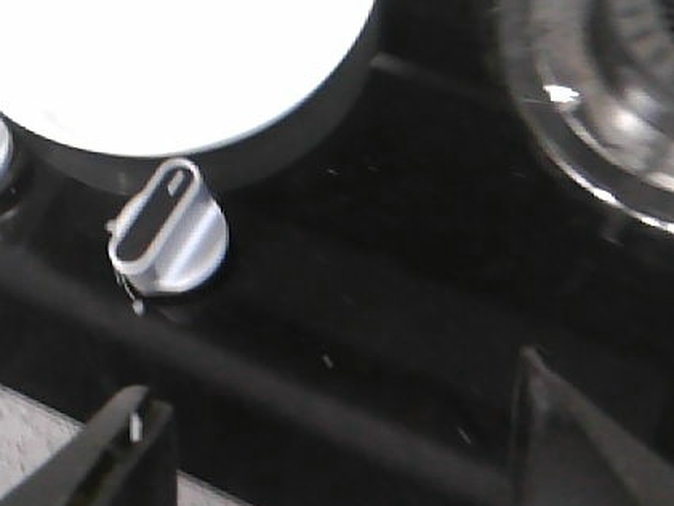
<question>Depth estimate for pixel 474,466, please.</question>
<answer>0.277 m</answer>
<question>What's the camera depth reading for pixel 63,164?</question>
<answer>0.321 m</answer>
<question>distance pixel 474,466 and pixel 447,234</question>
<answer>0.086 m</answer>
<question>What's the camera depth reading for pixel 84,442?</question>
<answer>0.090 m</answer>
